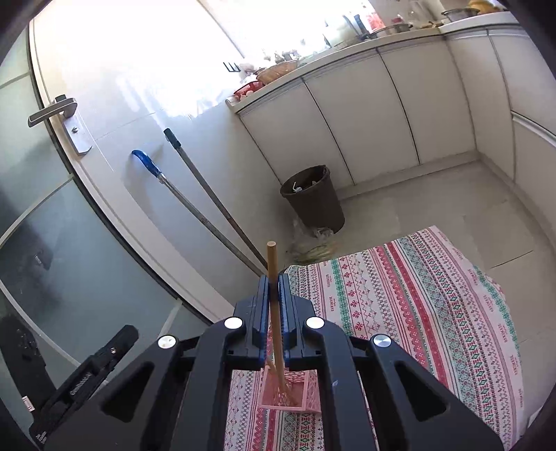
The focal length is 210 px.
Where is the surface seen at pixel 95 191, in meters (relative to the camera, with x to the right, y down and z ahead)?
(-0.353, -0.075, 0.309)

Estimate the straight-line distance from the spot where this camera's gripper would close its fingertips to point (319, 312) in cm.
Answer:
36.5

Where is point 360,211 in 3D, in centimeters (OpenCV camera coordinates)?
(46.2, -9.6, 107.9)

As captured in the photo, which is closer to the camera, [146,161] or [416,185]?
[146,161]

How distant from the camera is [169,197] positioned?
0.58 m

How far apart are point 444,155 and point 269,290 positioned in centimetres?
125.8

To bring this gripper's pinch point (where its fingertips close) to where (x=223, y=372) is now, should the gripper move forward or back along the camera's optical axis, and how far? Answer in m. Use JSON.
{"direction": "back", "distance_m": 0.073}

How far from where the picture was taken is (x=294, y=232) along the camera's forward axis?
3.618 feet

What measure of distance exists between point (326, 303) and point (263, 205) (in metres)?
0.68

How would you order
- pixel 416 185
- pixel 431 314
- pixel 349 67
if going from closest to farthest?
pixel 431 314 < pixel 349 67 < pixel 416 185

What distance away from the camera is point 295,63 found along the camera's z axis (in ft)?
2.98

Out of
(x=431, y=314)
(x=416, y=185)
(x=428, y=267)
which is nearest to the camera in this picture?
(x=431, y=314)

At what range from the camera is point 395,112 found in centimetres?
80.3

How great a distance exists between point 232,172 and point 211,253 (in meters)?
0.40

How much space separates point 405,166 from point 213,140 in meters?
0.98

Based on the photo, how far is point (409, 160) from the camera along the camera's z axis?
0.94 m

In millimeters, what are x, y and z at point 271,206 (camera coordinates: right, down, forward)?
(-14, -117, 1100)

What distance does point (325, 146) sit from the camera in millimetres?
1037

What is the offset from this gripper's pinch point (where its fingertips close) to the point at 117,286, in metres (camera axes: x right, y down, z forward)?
(-0.307, 0.075, 0.197)

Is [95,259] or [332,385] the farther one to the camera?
[95,259]

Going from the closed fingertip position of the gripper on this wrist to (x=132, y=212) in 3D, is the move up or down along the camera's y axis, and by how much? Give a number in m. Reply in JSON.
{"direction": "up", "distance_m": 0.072}

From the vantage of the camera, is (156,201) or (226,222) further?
(226,222)

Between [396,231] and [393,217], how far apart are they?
0.11 meters

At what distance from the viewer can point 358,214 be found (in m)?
1.07

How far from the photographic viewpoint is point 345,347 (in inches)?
2.55

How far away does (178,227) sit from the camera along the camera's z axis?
0.59 m

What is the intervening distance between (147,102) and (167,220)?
449 millimetres
